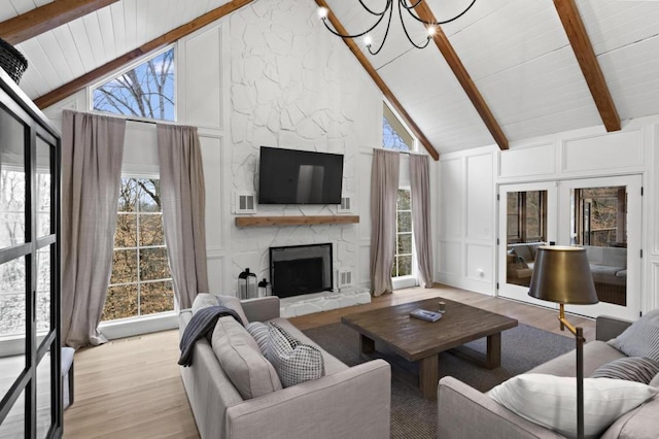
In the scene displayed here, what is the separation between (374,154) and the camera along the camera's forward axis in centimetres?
573

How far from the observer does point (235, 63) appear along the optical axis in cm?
458

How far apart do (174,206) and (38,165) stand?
2.62m

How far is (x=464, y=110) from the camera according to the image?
534cm

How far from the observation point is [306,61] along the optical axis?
5133 millimetres

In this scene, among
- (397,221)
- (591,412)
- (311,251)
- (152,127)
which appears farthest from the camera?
(397,221)

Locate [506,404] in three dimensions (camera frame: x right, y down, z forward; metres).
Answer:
(0.73, 0.77, 1.42)

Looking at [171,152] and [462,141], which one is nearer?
[171,152]

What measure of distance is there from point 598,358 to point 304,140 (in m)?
4.14

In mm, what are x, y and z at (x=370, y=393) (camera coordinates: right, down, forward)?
(214, 912, 1804)

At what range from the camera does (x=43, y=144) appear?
161 centimetres

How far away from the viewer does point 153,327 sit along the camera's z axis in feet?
13.3

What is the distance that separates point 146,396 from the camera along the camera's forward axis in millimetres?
2682

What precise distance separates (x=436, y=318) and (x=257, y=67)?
3.94 m

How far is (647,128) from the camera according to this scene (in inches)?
156

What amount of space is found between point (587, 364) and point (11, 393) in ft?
9.41

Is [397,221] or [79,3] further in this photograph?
[397,221]

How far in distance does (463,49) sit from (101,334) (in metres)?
5.61

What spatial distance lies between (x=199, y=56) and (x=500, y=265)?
537 centimetres

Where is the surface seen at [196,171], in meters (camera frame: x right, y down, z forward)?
(-1.62, -0.58, 4.16)

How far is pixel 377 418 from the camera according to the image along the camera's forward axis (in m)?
1.83

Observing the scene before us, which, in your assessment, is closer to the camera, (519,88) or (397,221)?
(519,88)

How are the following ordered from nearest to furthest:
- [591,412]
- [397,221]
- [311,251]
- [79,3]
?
[591,412] < [79,3] < [311,251] < [397,221]
